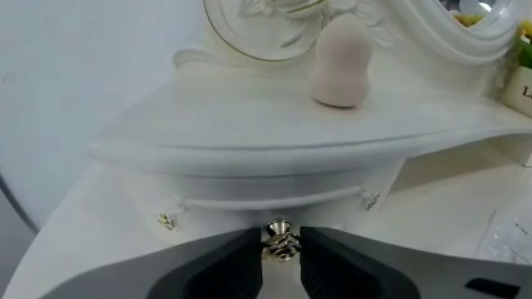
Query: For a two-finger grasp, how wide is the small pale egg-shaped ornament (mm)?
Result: 32
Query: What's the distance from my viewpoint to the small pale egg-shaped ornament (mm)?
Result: 113
